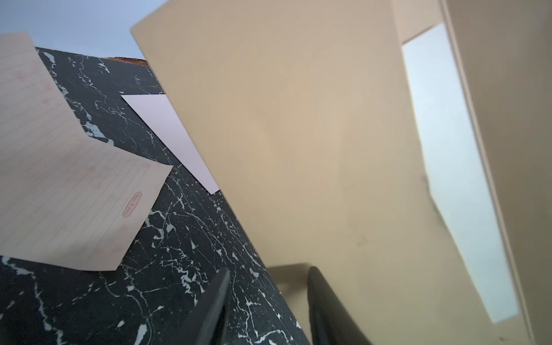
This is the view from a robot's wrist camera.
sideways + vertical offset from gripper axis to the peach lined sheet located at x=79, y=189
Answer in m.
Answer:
0.197 meters left, 0.021 meters down.
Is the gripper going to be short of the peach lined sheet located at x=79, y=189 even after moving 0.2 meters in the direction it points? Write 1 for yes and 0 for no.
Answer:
0
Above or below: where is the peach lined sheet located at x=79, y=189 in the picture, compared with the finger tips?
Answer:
Above.
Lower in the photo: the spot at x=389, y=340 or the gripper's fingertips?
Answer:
The spot at x=389, y=340.
